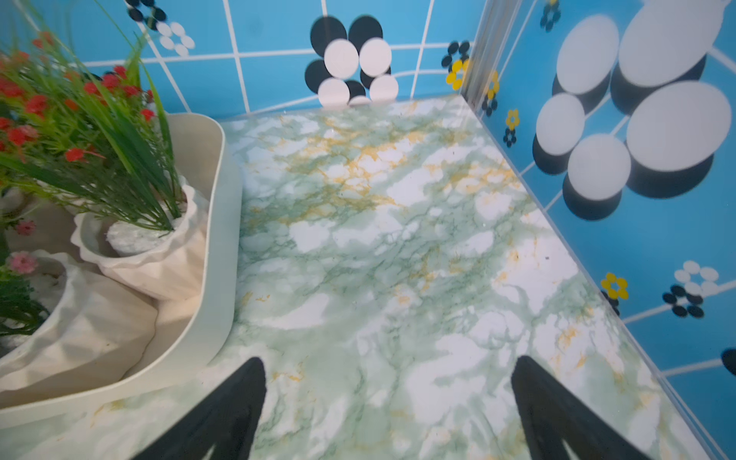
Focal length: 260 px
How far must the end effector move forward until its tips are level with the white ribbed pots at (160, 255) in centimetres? Approximately 10.4 cm.
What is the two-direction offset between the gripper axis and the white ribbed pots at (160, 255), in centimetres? Go 17.4 cm to the left and 2.1 cm down.
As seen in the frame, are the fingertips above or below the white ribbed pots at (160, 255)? The fingertips appear below the white ribbed pots at (160, 255) in the frame.
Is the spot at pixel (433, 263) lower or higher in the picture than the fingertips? In the picture, the spot at pixel (433, 263) appears higher than the fingertips.
